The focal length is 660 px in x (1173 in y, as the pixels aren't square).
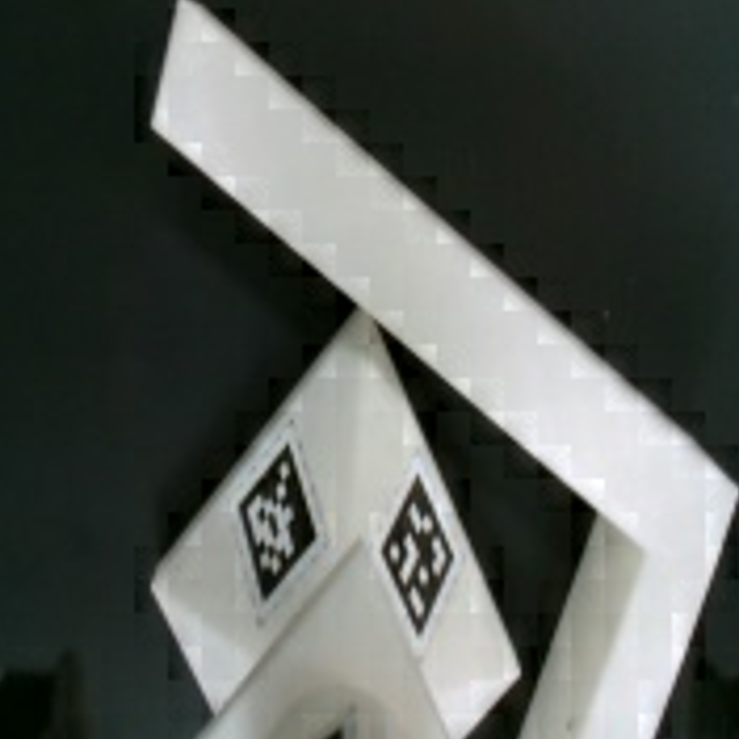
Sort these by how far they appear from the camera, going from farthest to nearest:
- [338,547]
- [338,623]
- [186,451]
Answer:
[186,451]
[338,547]
[338,623]

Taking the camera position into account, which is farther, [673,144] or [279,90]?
[673,144]

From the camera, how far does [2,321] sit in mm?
204

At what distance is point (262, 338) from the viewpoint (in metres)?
0.209

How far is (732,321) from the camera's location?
215 millimetres

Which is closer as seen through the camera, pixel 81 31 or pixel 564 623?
pixel 81 31

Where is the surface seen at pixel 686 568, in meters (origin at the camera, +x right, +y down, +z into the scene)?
(0.090, 0.032, 0.194)

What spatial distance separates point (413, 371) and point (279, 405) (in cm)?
4.4

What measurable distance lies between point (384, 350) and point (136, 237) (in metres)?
0.079

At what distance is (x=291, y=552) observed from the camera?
19.3 cm

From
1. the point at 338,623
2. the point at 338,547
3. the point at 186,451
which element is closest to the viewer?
the point at 338,623

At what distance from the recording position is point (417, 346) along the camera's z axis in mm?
180

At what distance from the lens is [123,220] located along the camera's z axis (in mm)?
202

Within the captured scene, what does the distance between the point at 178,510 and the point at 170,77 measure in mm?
84

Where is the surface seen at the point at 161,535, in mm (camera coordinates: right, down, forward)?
(-69, 31, 216)

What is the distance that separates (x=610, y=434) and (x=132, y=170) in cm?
14.6

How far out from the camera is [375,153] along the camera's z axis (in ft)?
0.665

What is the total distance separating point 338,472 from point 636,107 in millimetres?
109

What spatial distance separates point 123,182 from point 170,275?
21 mm

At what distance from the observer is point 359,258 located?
176 mm

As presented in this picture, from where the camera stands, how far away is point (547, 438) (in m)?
0.186

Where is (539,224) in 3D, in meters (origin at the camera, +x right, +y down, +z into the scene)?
(0.053, -0.025, 0.208)

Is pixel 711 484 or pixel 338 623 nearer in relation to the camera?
pixel 338 623
